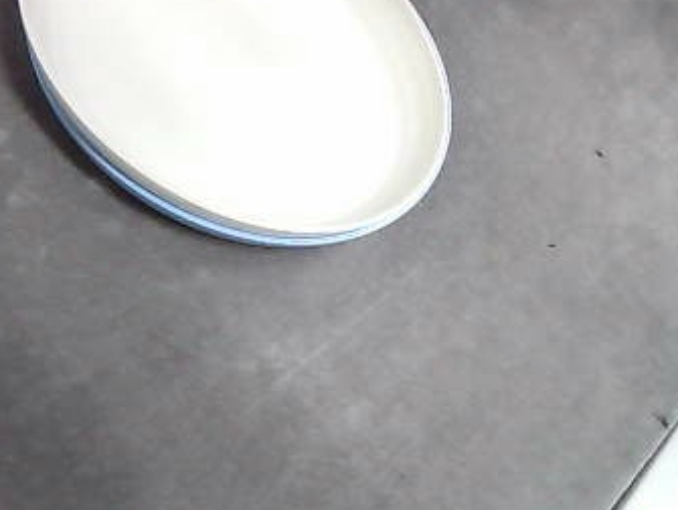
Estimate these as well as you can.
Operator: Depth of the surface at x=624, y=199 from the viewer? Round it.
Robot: Approximately 0.52 meters
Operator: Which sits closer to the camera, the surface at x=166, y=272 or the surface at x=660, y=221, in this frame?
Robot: The surface at x=166, y=272
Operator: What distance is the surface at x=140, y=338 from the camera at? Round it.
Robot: Approximately 0.37 meters
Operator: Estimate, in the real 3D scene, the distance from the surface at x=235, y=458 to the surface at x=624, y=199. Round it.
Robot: Approximately 0.28 meters
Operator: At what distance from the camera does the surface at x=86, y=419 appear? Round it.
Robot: Approximately 0.35 meters
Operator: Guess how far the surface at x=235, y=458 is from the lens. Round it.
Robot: Approximately 0.36 meters
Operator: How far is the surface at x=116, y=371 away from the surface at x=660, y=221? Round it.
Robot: Approximately 0.32 meters
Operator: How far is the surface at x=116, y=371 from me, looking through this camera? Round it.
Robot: Approximately 0.36 meters
